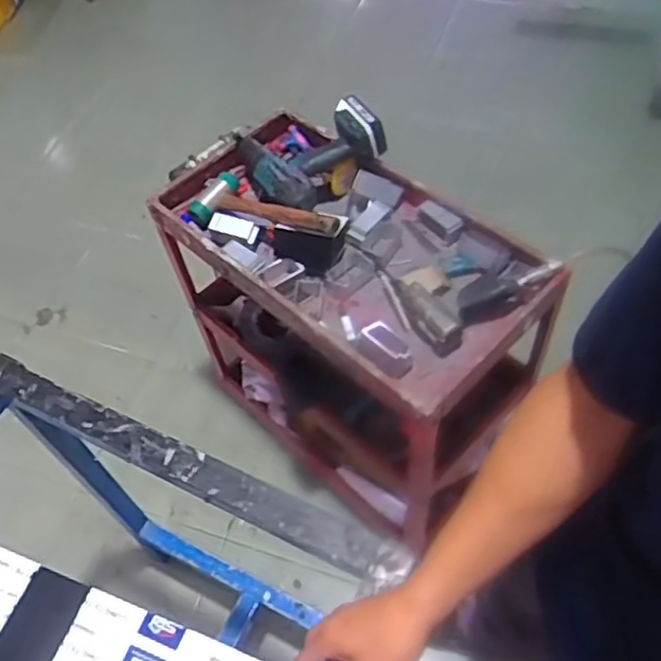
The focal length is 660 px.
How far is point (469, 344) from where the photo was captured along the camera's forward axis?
104.6 cm

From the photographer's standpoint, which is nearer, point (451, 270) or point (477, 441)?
point (451, 270)

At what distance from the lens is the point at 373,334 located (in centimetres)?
102.0

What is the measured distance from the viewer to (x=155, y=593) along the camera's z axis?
1517 mm

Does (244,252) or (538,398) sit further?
(244,252)

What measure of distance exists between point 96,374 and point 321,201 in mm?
898

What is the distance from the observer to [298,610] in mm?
1280

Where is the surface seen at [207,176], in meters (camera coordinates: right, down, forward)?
(-0.240, -0.300, 1.286)

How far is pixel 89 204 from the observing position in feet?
7.642

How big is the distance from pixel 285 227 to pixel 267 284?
100 millimetres

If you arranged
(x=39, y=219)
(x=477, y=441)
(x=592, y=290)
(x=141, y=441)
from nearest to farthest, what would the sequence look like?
(x=141, y=441) < (x=592, y=290) < (x=477, y=441) < (x=39, y=219)

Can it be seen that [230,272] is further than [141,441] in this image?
Yes

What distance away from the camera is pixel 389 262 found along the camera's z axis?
1133mm

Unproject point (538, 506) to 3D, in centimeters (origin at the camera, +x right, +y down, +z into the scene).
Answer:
(15.8, 13.4, 50.2)

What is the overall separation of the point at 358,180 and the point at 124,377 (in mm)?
939

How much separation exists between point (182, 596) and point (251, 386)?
517 millimetres

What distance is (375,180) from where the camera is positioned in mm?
1203

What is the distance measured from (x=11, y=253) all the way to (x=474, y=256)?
1.733 meters

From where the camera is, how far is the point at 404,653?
527 millimetres

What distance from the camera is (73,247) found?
88.19 inches

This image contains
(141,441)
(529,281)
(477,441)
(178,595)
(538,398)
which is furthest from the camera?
(178,595)

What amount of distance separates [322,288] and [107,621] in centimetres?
62.4

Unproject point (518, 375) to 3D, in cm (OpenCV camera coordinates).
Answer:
(36.1, 8.6, 127.0)
